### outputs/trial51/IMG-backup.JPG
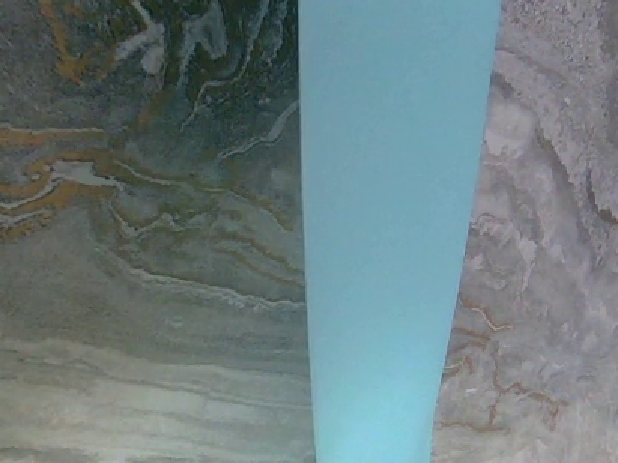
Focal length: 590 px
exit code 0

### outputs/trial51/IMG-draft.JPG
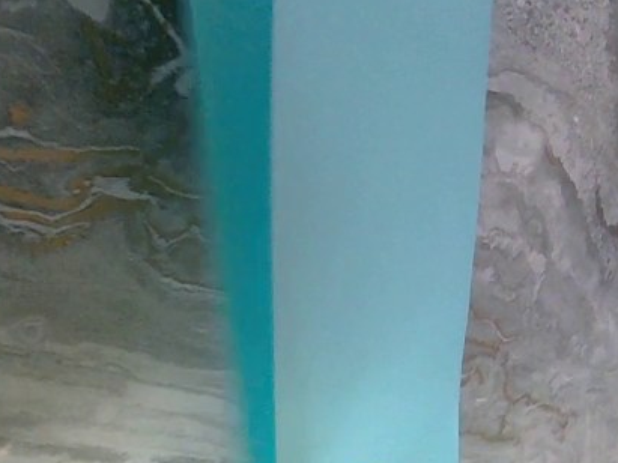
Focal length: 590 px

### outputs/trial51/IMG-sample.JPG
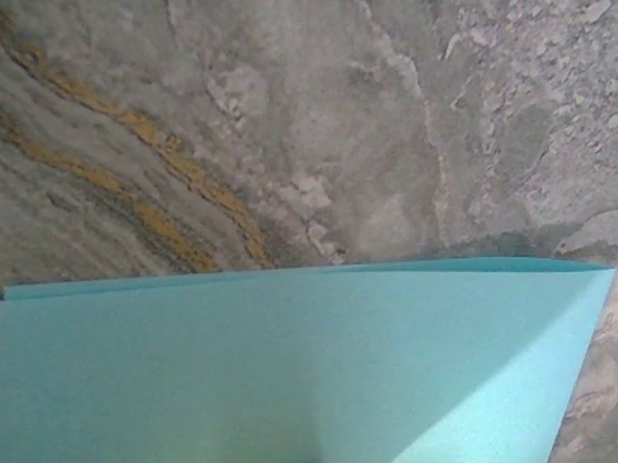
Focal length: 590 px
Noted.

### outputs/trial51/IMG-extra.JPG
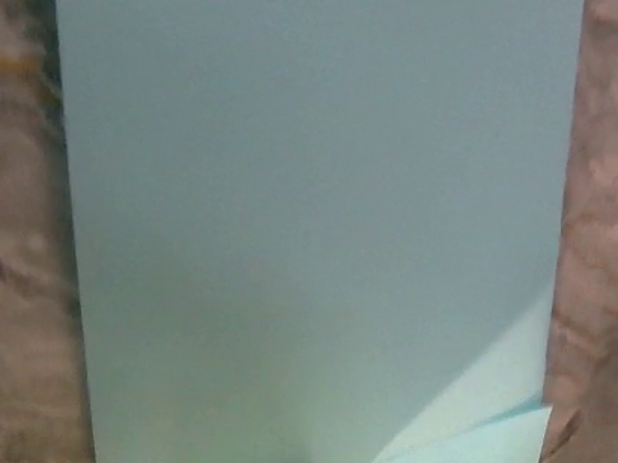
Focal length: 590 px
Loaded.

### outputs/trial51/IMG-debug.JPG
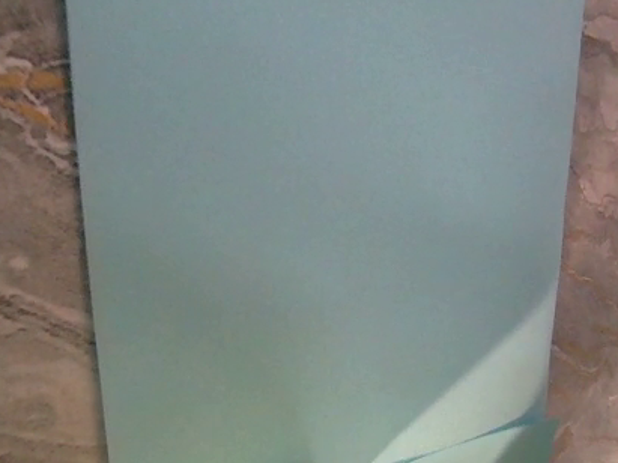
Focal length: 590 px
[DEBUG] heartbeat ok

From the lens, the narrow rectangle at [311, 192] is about 0.089m away.
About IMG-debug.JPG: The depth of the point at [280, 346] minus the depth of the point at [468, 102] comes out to -0.026m.
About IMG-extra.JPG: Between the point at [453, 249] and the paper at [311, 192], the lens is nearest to the paper at [311, 192].
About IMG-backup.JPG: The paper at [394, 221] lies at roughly 0.130m from the camera.
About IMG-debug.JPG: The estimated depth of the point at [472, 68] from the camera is 0.113m.
